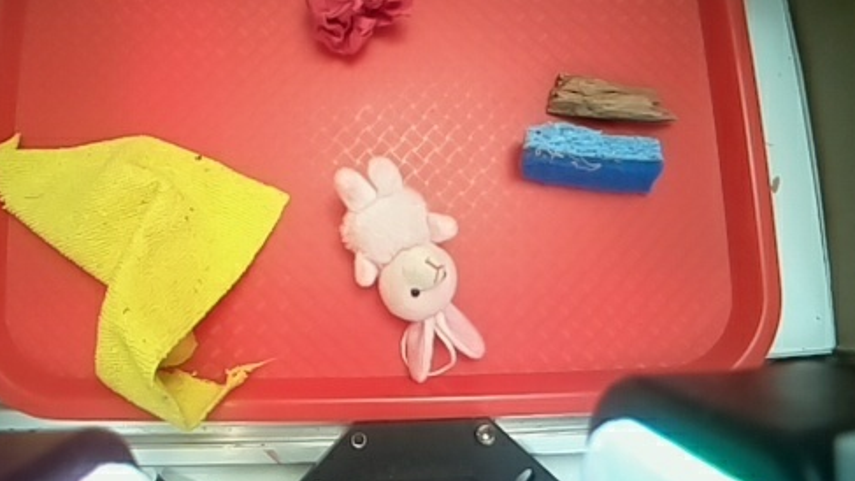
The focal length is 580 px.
Q: In terms of the image's left and right, which way does the blue block at pixel [562, 155] go to reach the pink plush toy?
A: left
Q: The blue block at pixel [562, 155] remains still. In the picture, must the pink plush toy travel down or up to get to it?
A: up
Q: To get to the yellow cloth at pixel [151, 216], must the blue block at pixel [562, 155] move right or left in the picture?
A: left
